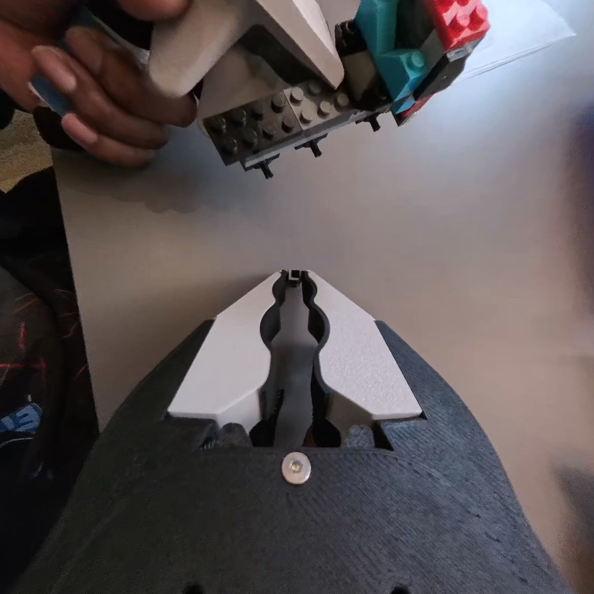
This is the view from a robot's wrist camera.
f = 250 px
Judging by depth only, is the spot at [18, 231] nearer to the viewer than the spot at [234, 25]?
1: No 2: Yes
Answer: 1
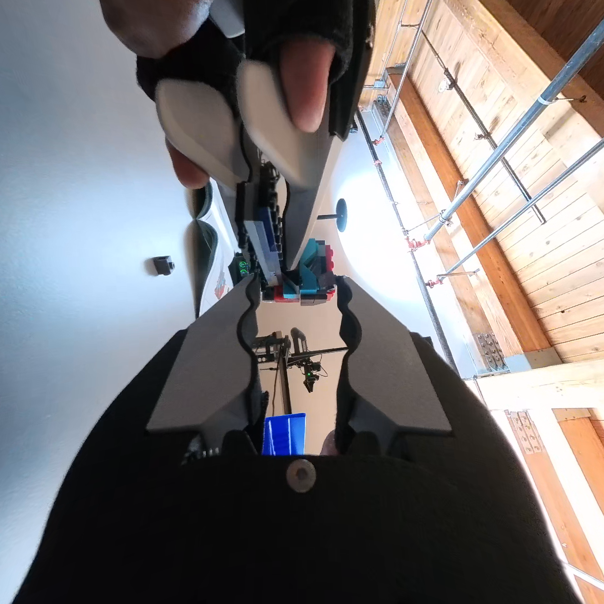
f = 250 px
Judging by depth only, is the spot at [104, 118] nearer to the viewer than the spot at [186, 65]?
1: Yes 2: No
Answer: 2
